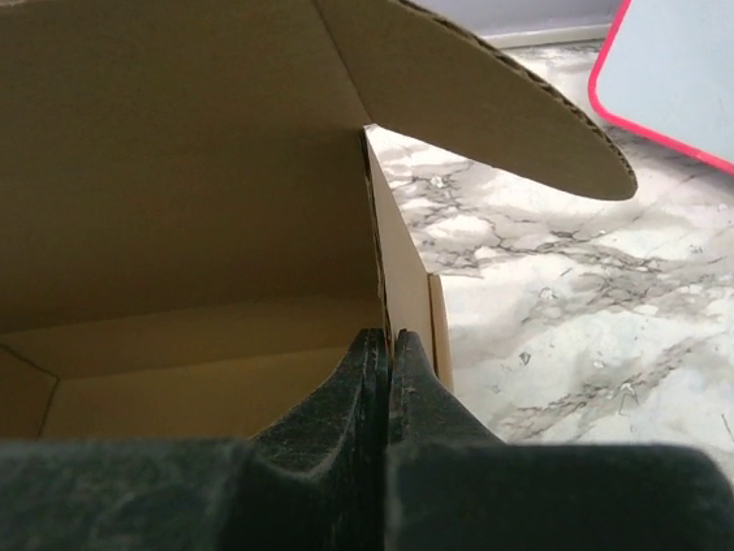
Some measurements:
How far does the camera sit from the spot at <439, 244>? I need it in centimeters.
38 cm
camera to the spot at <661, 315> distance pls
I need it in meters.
0.32 m
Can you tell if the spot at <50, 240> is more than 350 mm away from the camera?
nope
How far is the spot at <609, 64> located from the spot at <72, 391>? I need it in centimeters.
41 cm
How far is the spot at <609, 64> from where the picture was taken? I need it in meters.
0.37 m
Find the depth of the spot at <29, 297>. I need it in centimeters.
26 cm
